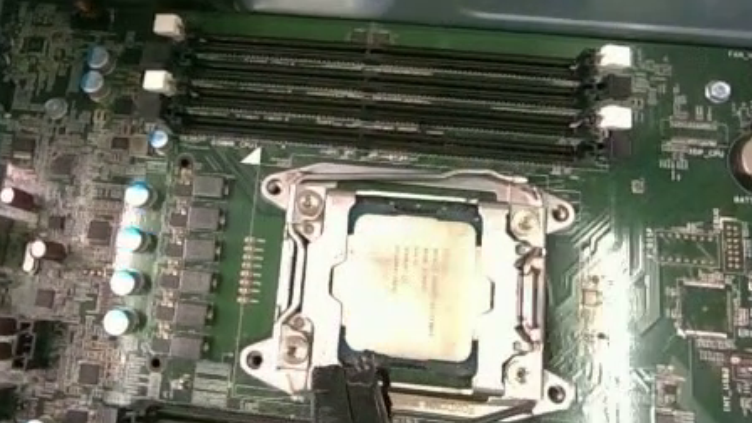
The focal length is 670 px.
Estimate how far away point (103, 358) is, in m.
0.218
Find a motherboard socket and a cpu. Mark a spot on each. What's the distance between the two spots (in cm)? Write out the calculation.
Motherboard socket: pixel (302, 316), depth ≈ 21.3 cm
Cpu: pixel (405, 284), depth ≈ 21.0 cm
Gap in the image plane ≈ 3.4 cm
Depth gap = 21.3 - 21.0 = 0.3 cm
Straight-line distance = √(gap in the image plane² + depth gap²) = √(3.4² + 0.3²) = 3.4 cm
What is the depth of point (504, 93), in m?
0.227
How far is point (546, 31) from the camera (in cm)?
23.4
